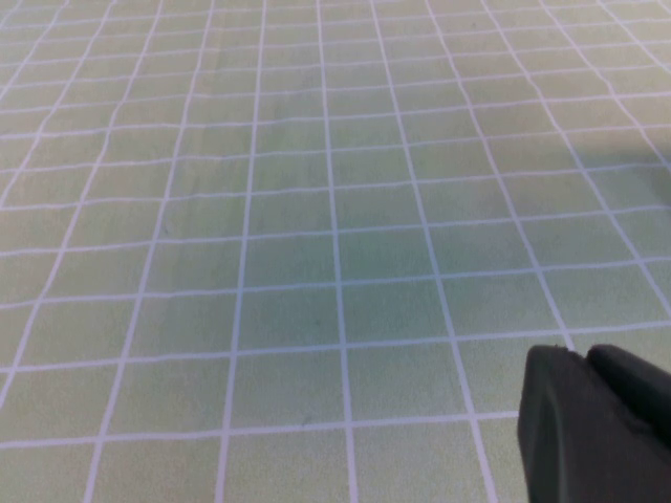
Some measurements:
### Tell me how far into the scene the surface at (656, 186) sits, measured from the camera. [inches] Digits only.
13.4

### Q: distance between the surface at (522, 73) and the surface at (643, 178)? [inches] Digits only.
5.4

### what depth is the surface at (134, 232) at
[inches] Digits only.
13.4

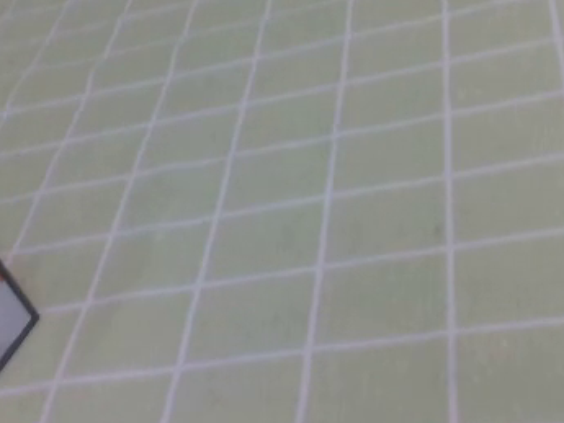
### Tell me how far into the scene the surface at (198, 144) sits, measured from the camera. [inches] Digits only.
18.0

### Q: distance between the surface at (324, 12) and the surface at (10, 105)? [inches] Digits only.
7.2

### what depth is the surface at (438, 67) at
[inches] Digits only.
17.2

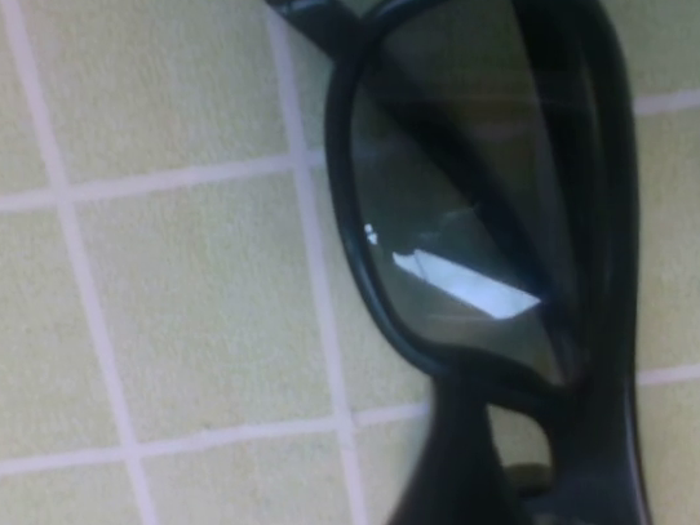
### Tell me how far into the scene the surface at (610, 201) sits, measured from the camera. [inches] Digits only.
5.3

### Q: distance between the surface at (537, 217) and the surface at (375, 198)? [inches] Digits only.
1.1

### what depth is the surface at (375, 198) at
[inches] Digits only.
5.4

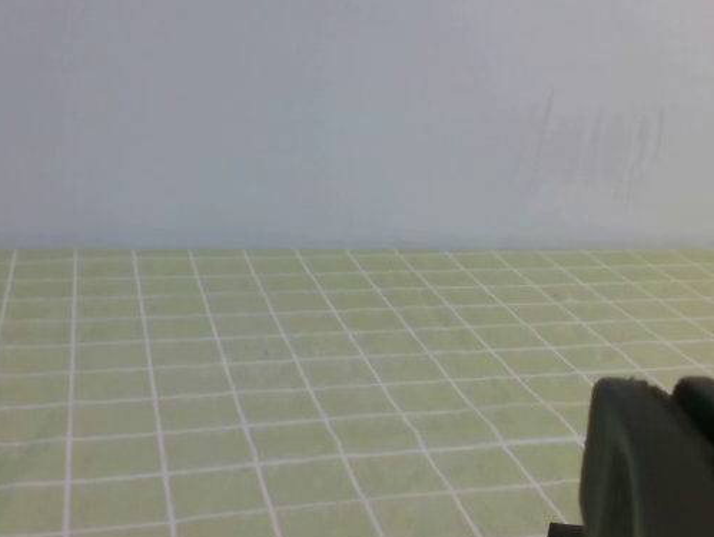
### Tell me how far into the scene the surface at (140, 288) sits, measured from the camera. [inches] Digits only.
26.2

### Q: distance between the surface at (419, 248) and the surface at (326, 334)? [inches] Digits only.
8.4

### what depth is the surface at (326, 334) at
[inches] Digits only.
24.1

